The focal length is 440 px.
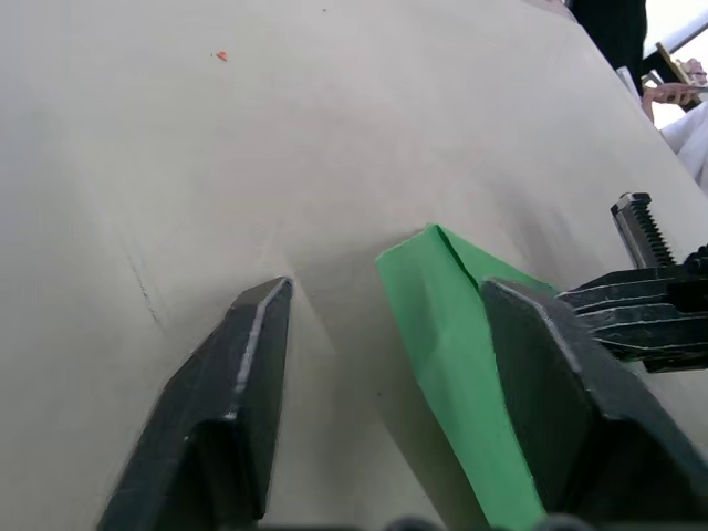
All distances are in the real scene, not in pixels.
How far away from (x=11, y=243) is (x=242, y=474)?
0.206ft

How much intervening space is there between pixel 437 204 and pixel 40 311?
0.127 metres

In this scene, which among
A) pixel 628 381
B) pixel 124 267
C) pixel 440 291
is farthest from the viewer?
pixel 440 291

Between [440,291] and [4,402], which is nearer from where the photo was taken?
[4,402]

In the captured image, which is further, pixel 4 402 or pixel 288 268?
pixel 288 268

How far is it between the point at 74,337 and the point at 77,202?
0.098ft

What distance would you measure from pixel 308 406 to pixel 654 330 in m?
0.119

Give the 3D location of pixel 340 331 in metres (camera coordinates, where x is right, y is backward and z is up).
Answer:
(-0.004, -0.111, -0.017)

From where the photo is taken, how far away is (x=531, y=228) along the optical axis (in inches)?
7.94

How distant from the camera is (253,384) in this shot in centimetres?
6.5

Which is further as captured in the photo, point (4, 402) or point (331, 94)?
point (331, 94)

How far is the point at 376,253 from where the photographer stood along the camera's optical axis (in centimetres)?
13.2

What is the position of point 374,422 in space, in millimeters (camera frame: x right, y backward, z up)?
(5, -103, -37)

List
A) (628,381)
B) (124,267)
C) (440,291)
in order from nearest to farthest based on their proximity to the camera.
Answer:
(628,381) < (124,267) < (440,291)

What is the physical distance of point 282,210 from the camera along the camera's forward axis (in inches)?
4.74

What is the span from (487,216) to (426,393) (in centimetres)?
9.5

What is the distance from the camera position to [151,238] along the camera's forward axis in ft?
0.317

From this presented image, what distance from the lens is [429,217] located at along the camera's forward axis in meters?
0.157

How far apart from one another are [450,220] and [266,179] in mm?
74

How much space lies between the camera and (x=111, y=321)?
0.278ft

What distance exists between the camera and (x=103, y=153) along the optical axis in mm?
100

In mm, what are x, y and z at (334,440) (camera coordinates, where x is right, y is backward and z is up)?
(-4, -95, -39)

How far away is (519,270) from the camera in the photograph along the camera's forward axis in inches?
6.92
